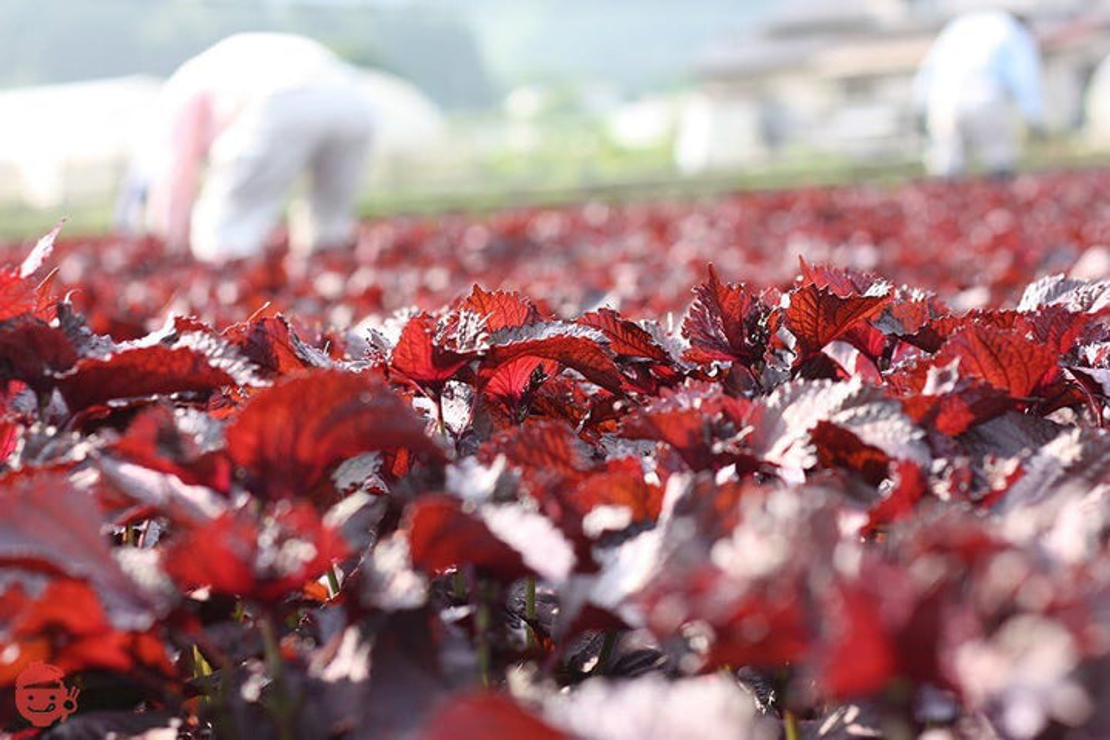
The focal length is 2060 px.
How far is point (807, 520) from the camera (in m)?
0.81
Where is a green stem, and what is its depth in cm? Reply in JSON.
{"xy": [483, 639], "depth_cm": 86.3}
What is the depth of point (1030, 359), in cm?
94.4
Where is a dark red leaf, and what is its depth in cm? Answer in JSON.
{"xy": [318, 429], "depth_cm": 85.9}
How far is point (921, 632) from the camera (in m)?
0.78
